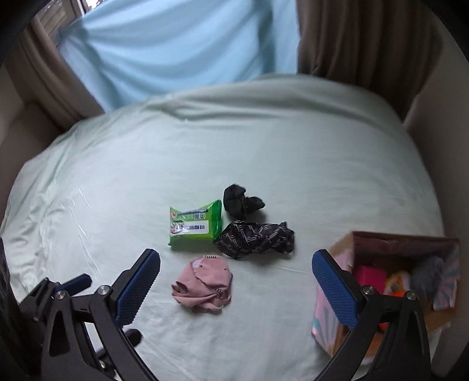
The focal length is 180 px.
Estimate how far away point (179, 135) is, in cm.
45.8
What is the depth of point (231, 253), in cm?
29.2
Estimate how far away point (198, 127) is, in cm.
45.9
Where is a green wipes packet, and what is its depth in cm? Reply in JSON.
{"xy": [194, 224], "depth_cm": 30.1}
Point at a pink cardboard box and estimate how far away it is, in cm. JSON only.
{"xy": [326, 312], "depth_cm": 18.4}
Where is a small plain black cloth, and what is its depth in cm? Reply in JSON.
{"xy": [241, 201], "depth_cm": 31.3}
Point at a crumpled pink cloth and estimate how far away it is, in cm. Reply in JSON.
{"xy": [203, 286], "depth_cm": 26.1}
